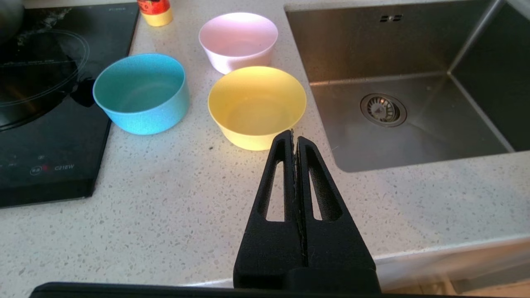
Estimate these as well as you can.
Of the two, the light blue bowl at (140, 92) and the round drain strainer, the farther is the round drain strainer.
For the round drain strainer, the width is 4.4 in.
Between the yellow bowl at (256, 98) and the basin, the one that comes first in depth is the yellow bowl.
